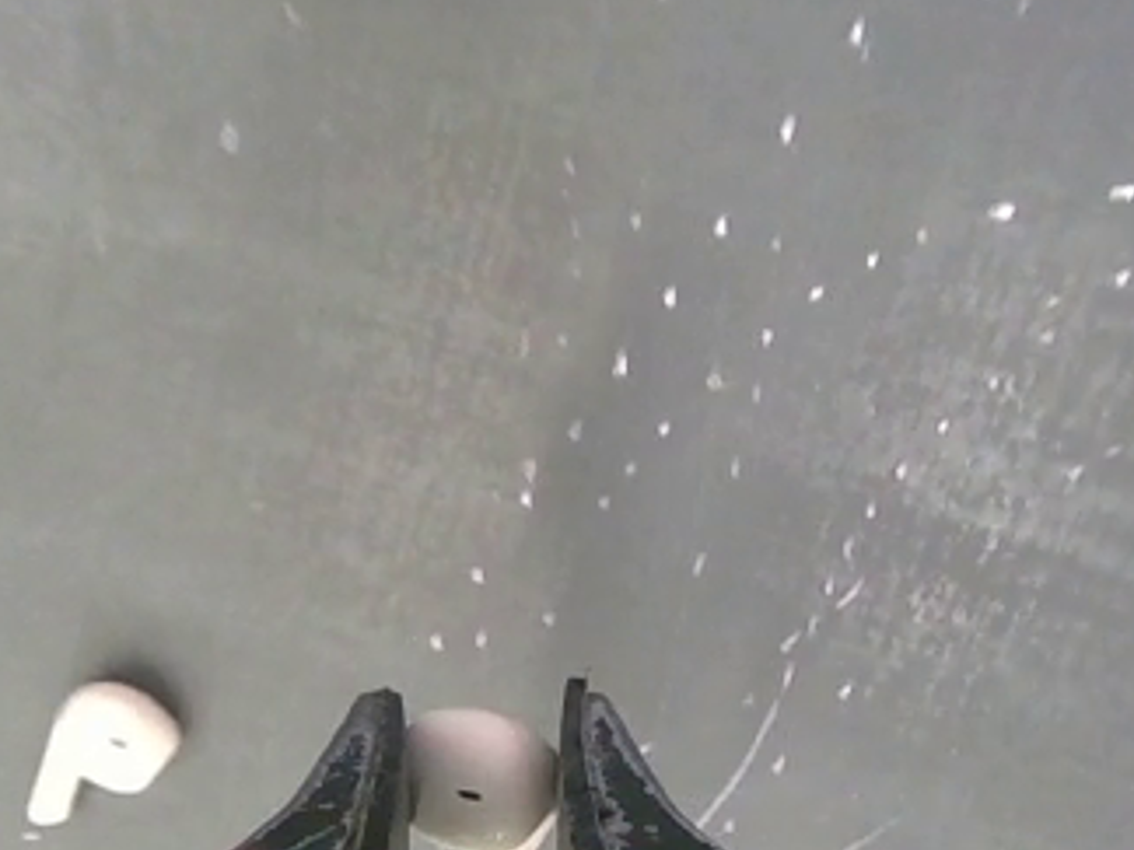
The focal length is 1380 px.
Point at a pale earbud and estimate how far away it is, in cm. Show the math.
Pixel: (113, 736)
Edges: (46, 744), (153, 777)
Apparent size = sqrt((153 - 46)**2 + (777 - 744)**2) = 112 px
Actual size ~ 1.8 cm
Distance = focal length * actual size / apparent size = 1380 * 1.8 / 112 = 22.2 cm
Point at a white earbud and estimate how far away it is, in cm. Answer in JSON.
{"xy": [484, 771], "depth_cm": 14.7}
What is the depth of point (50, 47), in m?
0.193
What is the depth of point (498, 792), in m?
0.148
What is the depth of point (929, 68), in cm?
18.1
